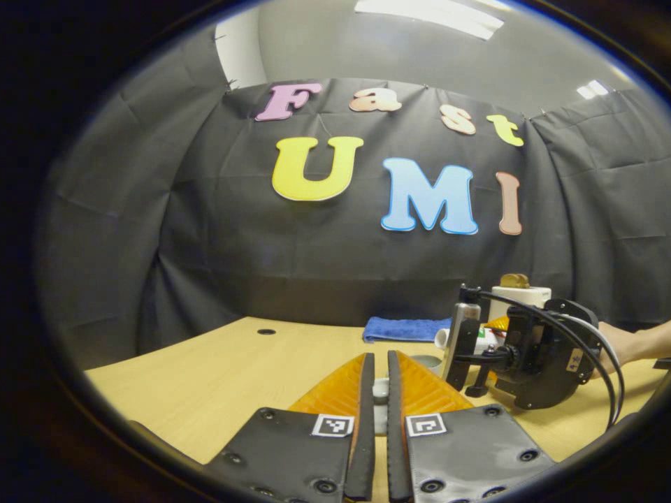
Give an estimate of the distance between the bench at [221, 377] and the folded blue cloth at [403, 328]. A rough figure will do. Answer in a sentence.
Between the bench at [221, 377] and the folded blue cloth at [403, 328], the distance is 54 centimeters.
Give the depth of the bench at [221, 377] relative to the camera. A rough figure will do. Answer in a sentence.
The camera is separated from the bench at [221, 377] by 31 centimeters.
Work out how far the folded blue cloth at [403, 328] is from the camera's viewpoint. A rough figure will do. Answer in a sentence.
From the lens, the folded blue cloth at [403, 328] is about 63 centimeters away.
